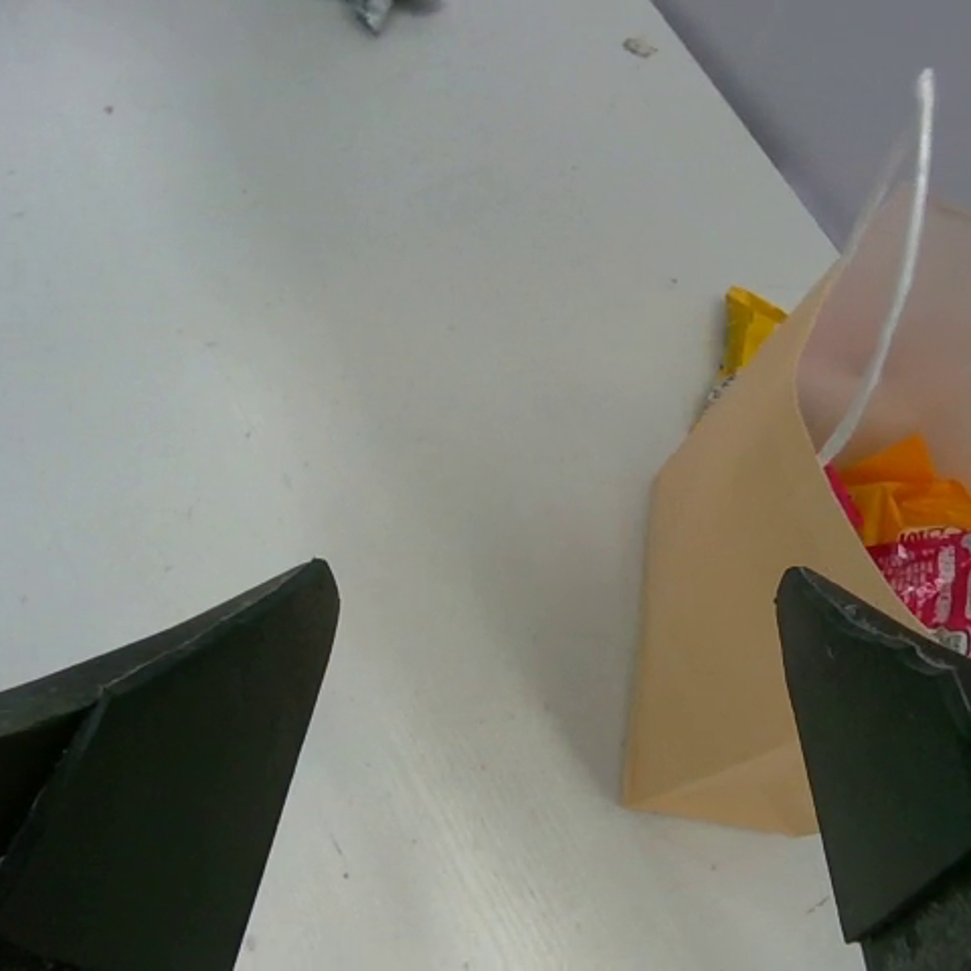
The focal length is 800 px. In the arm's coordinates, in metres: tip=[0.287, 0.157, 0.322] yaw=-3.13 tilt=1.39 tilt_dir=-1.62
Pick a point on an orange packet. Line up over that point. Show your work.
Orange packet: at (911, 488)
Where the gripper would land: (401, 794)
Error right in the image ≈ 0.222 m
Error up in the image ≈ 0.137 m
Image right, in the arm's axes = (cos(yaw), sin(yaw)) = (cos(-3.13), sin(-3.13)) = (-1.000, -0.012)
Image up, in the arm's axes = (-sin(yaw), cos(yaw)) = (0.012, -1.000)
Move = error right × image right + error up × image up = 0.222 × (-1.000, -0.012) + 0.137 × (0.012, -1.000) = (-0.220, -0.140) m
Target = tip + move = (0.287, 0.157) + (-0.220, -0.140) = (0.067, 0.017) m
Distance to move = √((-0.220)² + (-0.140)²) = 0.261 m
Already lined up (within 0.02 m)? 0.261 ≥ 0.02, so no
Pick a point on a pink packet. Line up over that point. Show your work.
Pink packet: at (963, 587)
Where the gripper would land: (401, 794)
Error right in the image ≈ 0.228 m
Error up in the image ≈ 0.079 m
Image right, in the arm's axes = (cos(yaw), sin(yaw)) = (cos(-3.13), sin(-3.13)) = (-1.000, -0.012)
Image up, in the arm's axes = (-sin(yaw), cos(yaw)) = (0.012, -1.000)
Move = error right × image right + error up × image up = 0.228 × (-1.000, -0.012) + 0.079 × (0.012, -1.000) = (-0.227, -0.082) m
Target = tip + move = (0.287, 0.157) + (-0.227, -0.082) = (0.060, 0.075) m
Distance to move = √((-0.227)² + (-0.082)²) = 0.241 m
Already lined up (within 0.02 m)? 0.241 ≥ 0.02, so no
